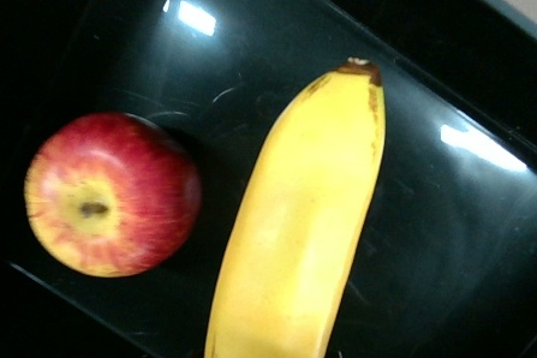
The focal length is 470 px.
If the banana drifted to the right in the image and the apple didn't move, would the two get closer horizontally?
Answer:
no
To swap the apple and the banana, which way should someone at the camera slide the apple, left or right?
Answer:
right
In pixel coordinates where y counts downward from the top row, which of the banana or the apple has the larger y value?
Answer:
the banana
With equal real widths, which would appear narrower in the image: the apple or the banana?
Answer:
the apple
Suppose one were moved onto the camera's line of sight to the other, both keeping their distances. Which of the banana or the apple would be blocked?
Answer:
the apple
